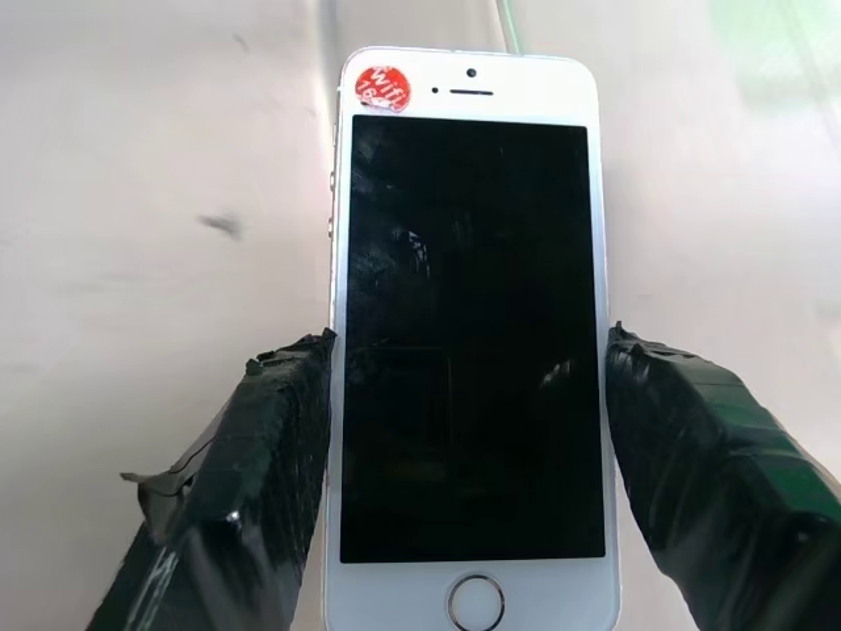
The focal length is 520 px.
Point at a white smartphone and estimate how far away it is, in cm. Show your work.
Location: (467, 329)
Edge pixels: (335, 338), (607, 338)
Apparent span = 607 - 335 = 272 px
Actual span ≈ 5.1 cm
Distance = focal length × actual span / apparent span = 520 × 5.1 / 272 = 9.8 cm
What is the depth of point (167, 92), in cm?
11.3
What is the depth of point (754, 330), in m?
0.124
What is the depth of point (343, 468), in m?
0.091
